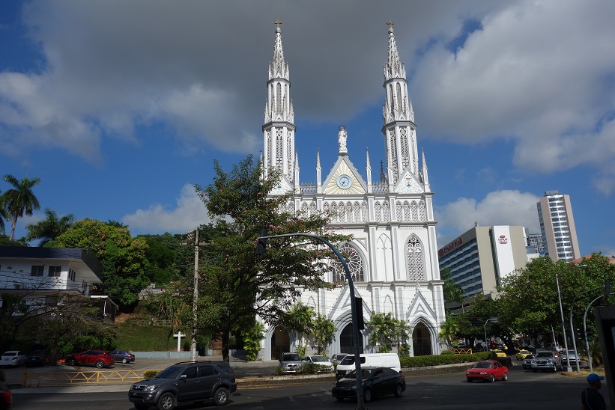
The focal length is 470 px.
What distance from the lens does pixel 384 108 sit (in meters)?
53.2

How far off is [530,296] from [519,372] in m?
6.49

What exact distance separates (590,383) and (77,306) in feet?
101

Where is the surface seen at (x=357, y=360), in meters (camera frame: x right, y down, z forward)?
(1.33, 4.15, 12.47)

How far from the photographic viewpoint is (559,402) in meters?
15.9

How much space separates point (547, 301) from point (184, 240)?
92.4 ft

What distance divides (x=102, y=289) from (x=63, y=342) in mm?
15104

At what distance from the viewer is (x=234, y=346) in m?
49.5

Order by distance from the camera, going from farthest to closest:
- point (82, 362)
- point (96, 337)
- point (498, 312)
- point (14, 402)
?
1. point (498, 312)
2. point (96, 337)
3. point (82, 362)
4. point (14, 402)

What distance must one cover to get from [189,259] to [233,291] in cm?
4490

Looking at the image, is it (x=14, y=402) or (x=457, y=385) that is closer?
(x=14, y=402)

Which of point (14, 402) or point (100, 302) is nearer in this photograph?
point (14, 402)

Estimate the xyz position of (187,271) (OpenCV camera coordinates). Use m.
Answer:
(-7.35, 4.07, 28.75)

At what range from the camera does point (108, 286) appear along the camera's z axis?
5050 centimetres

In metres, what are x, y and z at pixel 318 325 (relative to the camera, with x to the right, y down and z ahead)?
(1.01, 10.85, 42.31)

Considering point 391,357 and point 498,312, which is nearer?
point 391,357

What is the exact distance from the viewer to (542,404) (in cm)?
1562

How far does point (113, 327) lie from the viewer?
3584 centimetres

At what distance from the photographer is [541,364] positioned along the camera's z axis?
32438mm

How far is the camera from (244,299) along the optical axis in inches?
918

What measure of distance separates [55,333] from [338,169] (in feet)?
100

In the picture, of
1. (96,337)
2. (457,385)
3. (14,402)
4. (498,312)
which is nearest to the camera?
(14,402)

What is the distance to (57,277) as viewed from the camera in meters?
39.6
